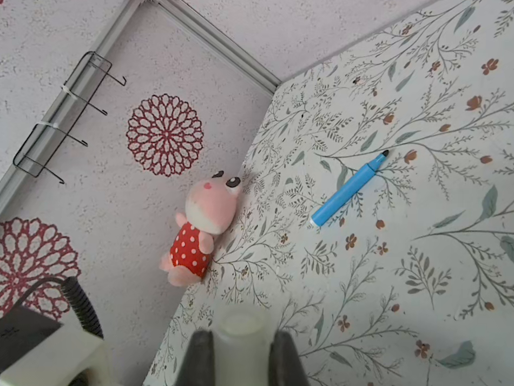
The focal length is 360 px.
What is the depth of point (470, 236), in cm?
28.4
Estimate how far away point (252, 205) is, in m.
0.635
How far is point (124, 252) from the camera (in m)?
0.733
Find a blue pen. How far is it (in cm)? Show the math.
Location: (367, 171)
Edges: (314, 224), (388, 150)
Apparent size = √((388 − 314)² + (224 − 150)²) = 105 px
Actual size ≈ 12.0 cm
Distance = focal length × actual size / apparent size = 360 × 12.0 / 105 = 41.1 cm
